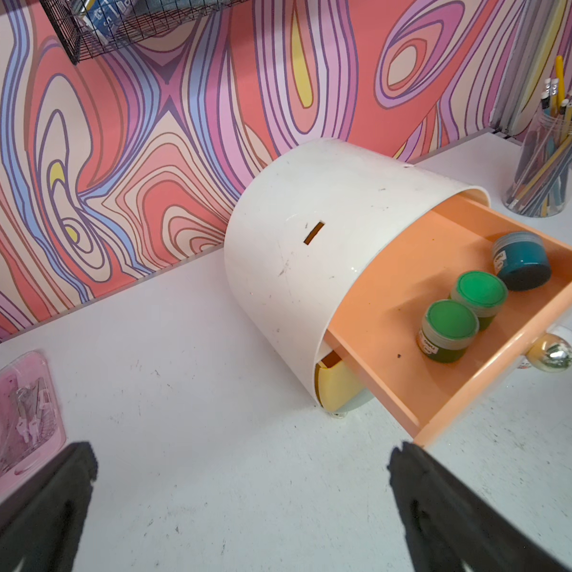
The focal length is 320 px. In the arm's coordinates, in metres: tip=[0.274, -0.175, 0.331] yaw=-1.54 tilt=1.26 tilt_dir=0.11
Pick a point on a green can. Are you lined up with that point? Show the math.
Green can: at (449, 328)
Where the gripper would land if lowered vertically: (309, 571)
Error right in the image: about 0.127 m
Error up in the image: about 0.107 m
Image right, in the arm's axes = (cos(yaw), sin(yaw)) = (cos(-1.54), sin(-1.54)) = (0.031, -1.000)
Image up, in the arm's axes = (-sin(yaw), cos(yaw)) = (1.000, 0.031)
Move = error right * image right + error up * image up = 0.127 * (0.031, -1.000) + 0.107 * (1.000, 0.031) = (0.111, -0.124) m
Target = tip + move = (0.274, -0.175) + (0.111, -0.124) = (0.385, -0.299) m
Distance to move = sqrt(0.111^2 + (-0.124)^2) = 0.166 m
Lined up (within 0.02 m)? 0.166 >= 0.02, so no
